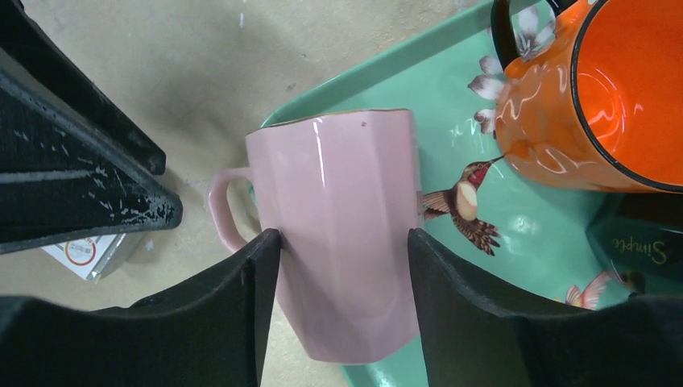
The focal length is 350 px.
Operator: Check whether the orange mug sits less than 7.7 centimetres away from the jaw tips. (yes/no)
Robot: No
Operator: gripper to the tray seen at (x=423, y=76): go left or go right?
Robot: Right
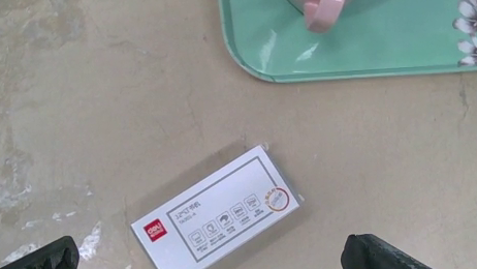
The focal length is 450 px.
Operator: Check whether the tray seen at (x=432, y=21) sits less than 21 centimetres away from the jaw tips. (yes/no)
Robot: No
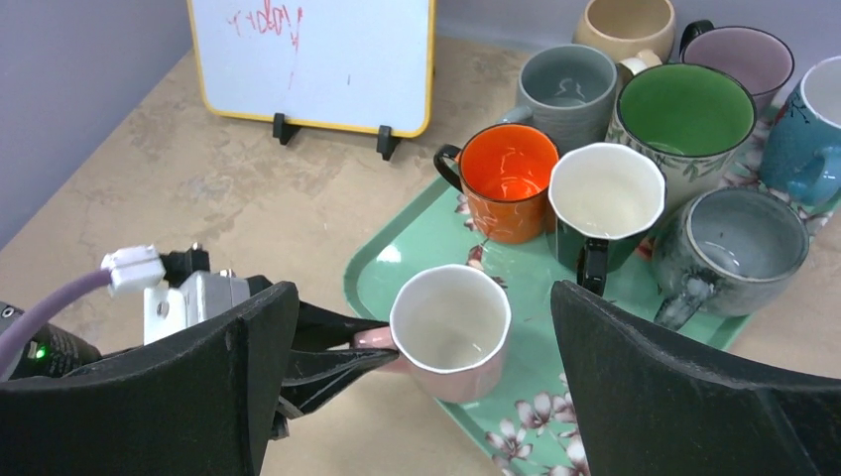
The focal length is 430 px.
Operator: Check whether the mug seen at (x=447, y=327) sits less than 8.7 centimetres away from the jaw tips. (yes/no)
Robot: No
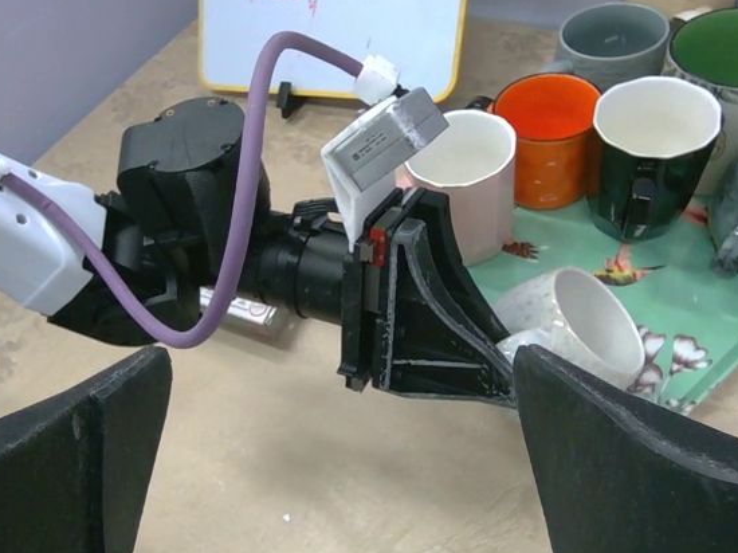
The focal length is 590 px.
Operator: Check whether the white ceramic mug seen at (x=564, y=314) sits less than 10 centimetres away from the jaw tips. (yes/no)
Robot: No
